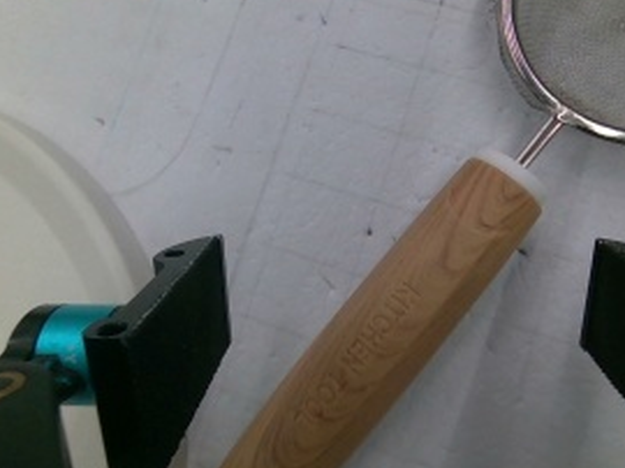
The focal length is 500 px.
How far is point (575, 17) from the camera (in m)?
0.14
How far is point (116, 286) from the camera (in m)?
0.13
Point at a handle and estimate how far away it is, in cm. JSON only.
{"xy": [357, 367], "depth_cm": 11.0}
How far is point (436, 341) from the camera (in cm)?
11.3
